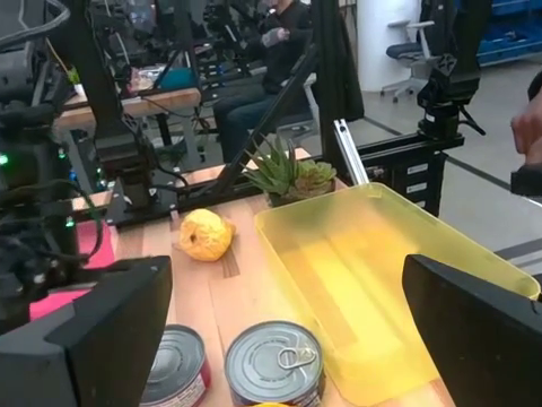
[request] Depth reading at point [407, 61]? (in m)
[reply] 3.85 m
[request] How much distance separates the camera from point [92, 87]? (in m)
[reply] 0.51 m
[request] Point [466, 300] — depth? (in m)
[reply] 0.08 m
[request] I'd like the distance from the camera to point [372, 33]. (in m)
[reply] 3.72 m
[request] Which of point [482, 140] or point [372, 65] is the shorter distance from the camera?
[reply] point [482, 140]
[request] Checking: how far is point [523, 240] from my camera right now? (in m)
[reply] 1.78 m
[request] Please estimate how far point [407, 61] lies from point [372, 33]. (in m)
[reply] 0.48 m
